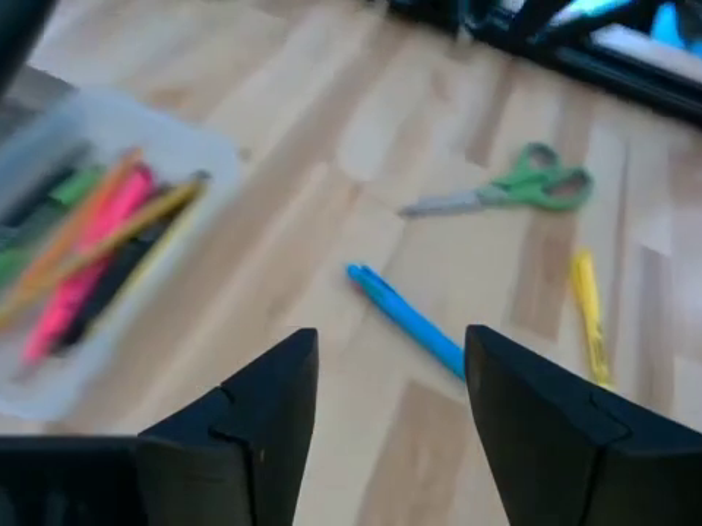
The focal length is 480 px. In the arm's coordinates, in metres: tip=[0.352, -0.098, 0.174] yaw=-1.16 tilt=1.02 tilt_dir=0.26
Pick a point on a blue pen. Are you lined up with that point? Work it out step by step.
Blue pen: at (414, 325)
Spot straight below the gripper: (295, 507)
Error right in the image ~ 0.070 m
Error up in the image ~ 0.111 m
Image right, in the arm's axes = (cos(yaw), sin(yaw)) = (cos(-1.16), sin(-1.16)) = (0.399, -0.917)
Image up, in the arm's axes = (-sin(yaw), cos(yaw)) = (0.917, 0.399)
Move = error right * image right + error up * image up = 0.070 * (0.399, -0.917) + 0.111 * (0.917, 0.399) = (0.130, -0.020) m
Goal = tip + move = (0.352, -0.098) + (0.130, -0.020) = (0.482, -0.118) m
Distance to move = sqrt(0.130**2 + (-0.020)**2) = 0.132 m
Lined up (within 0.02 m)? 0.132 >= 0.02, so no
